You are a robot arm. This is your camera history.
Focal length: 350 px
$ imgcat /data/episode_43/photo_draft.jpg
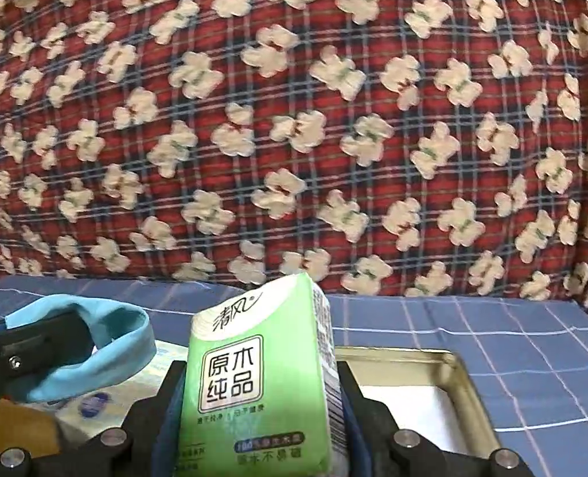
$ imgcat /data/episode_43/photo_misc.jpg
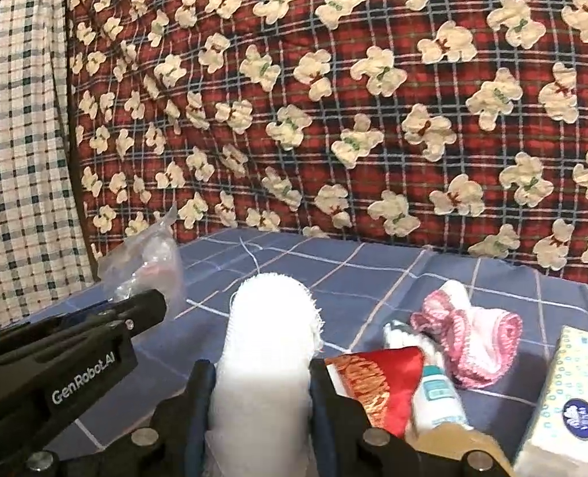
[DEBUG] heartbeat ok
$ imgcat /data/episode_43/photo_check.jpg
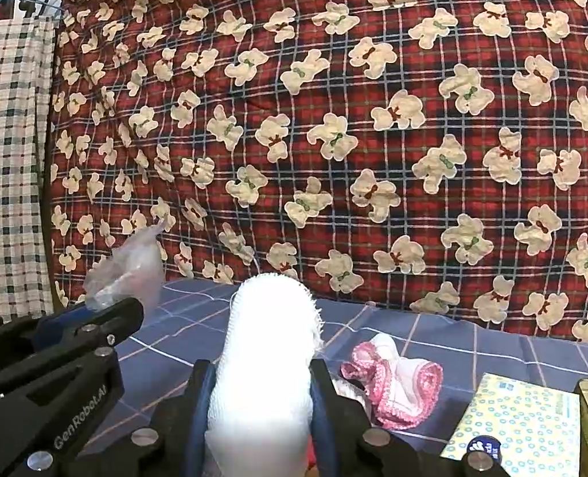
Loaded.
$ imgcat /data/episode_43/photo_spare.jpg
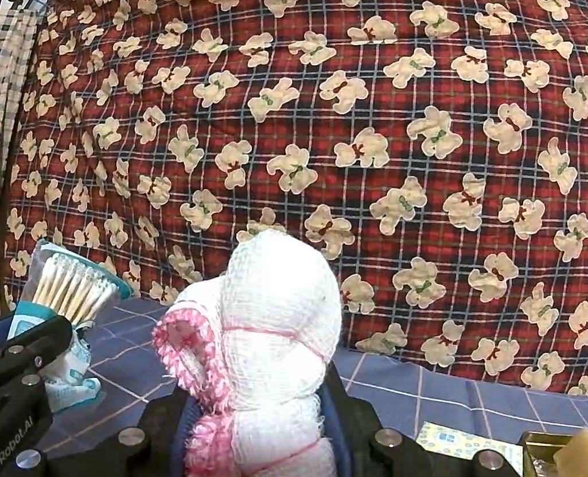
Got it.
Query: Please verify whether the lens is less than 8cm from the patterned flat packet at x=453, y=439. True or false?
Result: False
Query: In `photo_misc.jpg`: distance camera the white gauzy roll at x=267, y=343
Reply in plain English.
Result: Around 10.6cm.
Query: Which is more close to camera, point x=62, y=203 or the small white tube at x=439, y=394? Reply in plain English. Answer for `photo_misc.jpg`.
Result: That's the small white tube at x=439, y=394.
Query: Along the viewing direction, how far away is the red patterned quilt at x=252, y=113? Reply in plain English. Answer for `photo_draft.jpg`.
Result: Close to 46.4cm.
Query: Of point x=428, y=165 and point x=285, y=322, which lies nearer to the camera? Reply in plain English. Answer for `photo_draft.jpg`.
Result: point x=285, y=322
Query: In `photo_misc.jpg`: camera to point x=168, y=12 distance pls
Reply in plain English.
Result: Looks like 55.1cm.
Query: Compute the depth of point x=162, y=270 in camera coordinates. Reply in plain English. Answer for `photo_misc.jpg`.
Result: 17.3cm or so.
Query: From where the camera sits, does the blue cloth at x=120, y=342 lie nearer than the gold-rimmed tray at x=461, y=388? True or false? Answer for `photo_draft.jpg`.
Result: True
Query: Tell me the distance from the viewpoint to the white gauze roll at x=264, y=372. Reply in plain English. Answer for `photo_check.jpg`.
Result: I'd say 9.9cm.
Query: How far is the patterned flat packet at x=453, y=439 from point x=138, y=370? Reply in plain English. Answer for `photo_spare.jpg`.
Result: Close to 32.8cm.
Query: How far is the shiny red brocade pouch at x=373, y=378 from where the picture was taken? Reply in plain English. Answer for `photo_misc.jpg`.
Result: 17.1cm.
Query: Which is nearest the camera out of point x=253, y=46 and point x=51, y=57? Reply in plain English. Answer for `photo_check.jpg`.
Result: I'd say point x=253, y=46.
